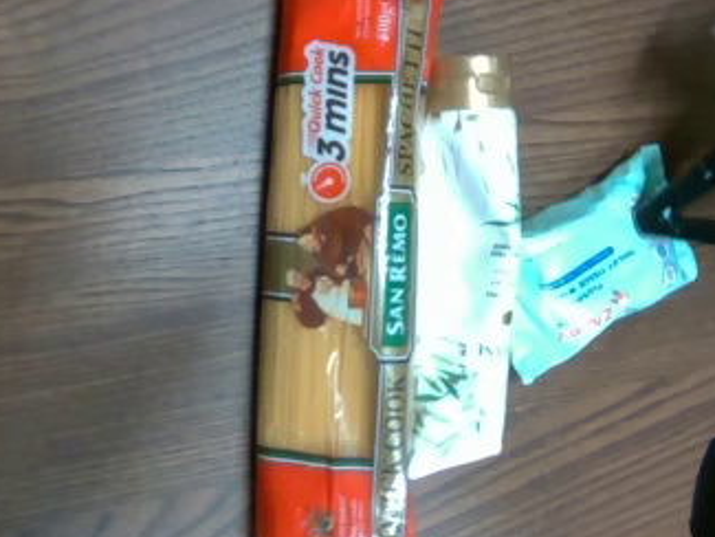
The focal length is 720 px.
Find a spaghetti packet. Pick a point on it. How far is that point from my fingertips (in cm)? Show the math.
Where the fingertips would meet: pixel (299, 475), depth: about 9.5 cm
Spaghetti packet: pixel (359, 12), depth: about 33.4 cm
Forward = object depth - fingertip depth = 33.4 - 9.5 = 23.9 cm
Right of the fingertips: about 2.6 cm
Down from the fingertips: about -13.2 cm
Total distance = sqrt(forward^2 + right^2 + down^2) = sqrt(23.9^2 + 2.6^2 + (-13.2)^2) = 27.4 cm
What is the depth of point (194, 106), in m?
0.357
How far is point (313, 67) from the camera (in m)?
0.337
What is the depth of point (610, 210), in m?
0.386
